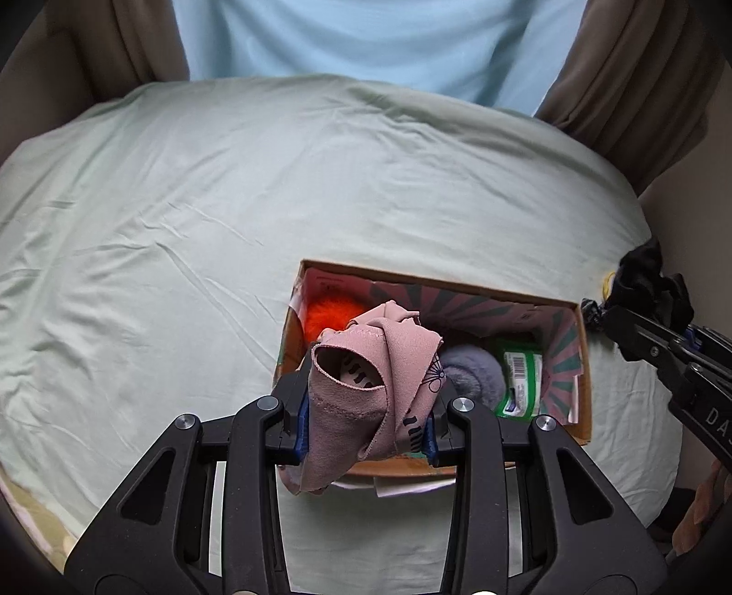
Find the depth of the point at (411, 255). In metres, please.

0.399 metres

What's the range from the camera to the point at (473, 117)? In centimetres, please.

52.9 centimetres

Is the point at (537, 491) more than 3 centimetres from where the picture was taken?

yes

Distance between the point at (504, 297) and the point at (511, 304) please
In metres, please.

0.014 metres

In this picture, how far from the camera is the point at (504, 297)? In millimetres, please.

275 millimetres

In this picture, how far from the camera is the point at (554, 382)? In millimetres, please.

285 millimetres

